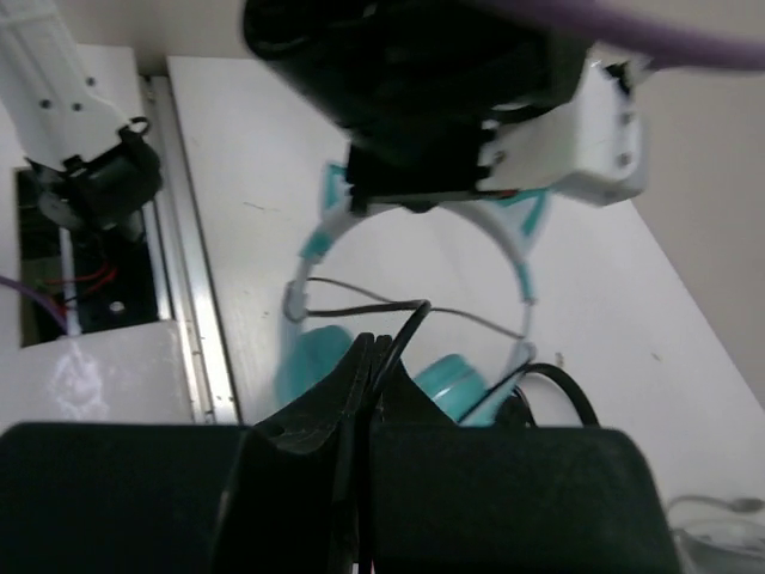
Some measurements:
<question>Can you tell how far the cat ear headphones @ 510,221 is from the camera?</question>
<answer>About 31.1cm.</answer>
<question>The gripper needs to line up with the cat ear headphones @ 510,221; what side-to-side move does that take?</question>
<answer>Maybe 8.3cm to the right.</answer>
